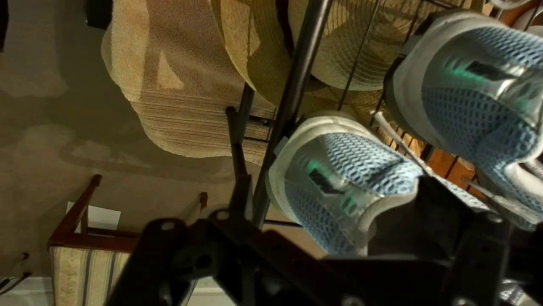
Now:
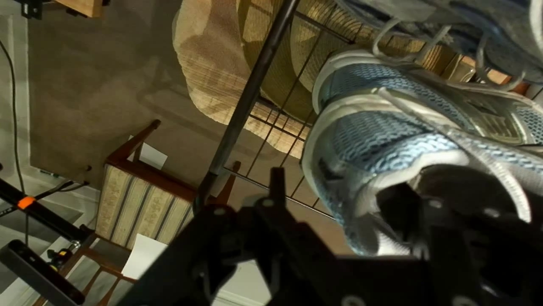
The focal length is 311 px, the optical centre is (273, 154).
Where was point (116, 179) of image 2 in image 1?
[68, 260]
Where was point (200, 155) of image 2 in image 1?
[159, 198]
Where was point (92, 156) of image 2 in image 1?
[26, 240]
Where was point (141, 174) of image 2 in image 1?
[99, 244]
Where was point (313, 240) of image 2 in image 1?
on the gripper
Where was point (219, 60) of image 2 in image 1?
[176, 83]
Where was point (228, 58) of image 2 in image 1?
[188, 77]
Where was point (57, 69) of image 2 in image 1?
out of view
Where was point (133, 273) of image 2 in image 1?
out of view
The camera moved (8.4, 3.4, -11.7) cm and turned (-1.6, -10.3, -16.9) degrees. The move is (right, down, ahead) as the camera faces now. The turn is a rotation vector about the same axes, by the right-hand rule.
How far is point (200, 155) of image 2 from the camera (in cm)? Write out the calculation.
Match in image 1: (159, 198)
Lens distortion: small
With the camera's turn undone = (159, 198) rotated by (1.6, 10.3, 16.9) degrees = (212, 162)
Shift in x = 212 - 200 = 12 px
Pixels from centre = 212 - 273 = -61 px
Depth = (focal length × move right - pixels from centre × move ahead) / shift = (311 × 8.4 - (-61) × (-11.7)) / 12 = (2612.4 - 713.7) / 12 = 1898.7 / 12 = 158.2 cm
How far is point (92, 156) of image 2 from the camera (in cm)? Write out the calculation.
Match in image 1: (26, 240)
Lens distortion: small
With the camera's turn undone = (26, 240) rotated by (1.6, 10.3, 16.9) degrees = (96, 163)
Shift in y = 163 - 156 = 7 px, too small to triangulate
Estimated depth ≈ 167.3 cm
